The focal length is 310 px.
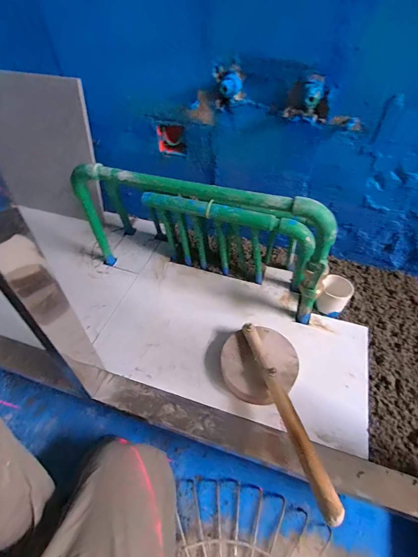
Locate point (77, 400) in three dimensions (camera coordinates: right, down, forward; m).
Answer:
(-0.360, 0.335, 0.846)

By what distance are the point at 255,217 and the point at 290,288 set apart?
9.53 inches

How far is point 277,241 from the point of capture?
90.9 centimetres

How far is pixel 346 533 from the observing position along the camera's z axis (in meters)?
0.642

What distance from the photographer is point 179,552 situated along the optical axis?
64.5cm

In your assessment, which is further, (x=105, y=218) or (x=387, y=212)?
(x=105, y=218)

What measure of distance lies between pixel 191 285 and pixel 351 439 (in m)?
0.485

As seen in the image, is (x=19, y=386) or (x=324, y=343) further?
(x=19, y=386)

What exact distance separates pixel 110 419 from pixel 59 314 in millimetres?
305

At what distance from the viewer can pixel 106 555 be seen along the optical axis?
43.4cm

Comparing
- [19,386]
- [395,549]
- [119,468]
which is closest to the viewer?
[119,468]

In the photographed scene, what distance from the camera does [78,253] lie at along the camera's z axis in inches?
36.42

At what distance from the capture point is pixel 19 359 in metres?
0.695

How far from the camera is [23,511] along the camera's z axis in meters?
0.470

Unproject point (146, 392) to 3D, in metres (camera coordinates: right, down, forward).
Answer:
(-0.129, 0.236, 0.641)

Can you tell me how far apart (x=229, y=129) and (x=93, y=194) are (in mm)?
453

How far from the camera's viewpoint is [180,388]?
642 mm

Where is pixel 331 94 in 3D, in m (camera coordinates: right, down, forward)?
(0.241, -0.363, 0.611)

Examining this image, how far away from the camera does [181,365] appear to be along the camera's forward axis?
0.678m

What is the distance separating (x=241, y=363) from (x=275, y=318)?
181 millimetres

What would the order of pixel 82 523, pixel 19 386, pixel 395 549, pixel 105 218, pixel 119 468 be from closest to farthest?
pixel 82 523
pixel 119 468
pixel 395 549
pixel 19 386
pixel 105 218

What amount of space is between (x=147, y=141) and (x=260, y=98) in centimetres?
32.2

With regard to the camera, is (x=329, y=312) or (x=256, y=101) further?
(x=329, y=312)
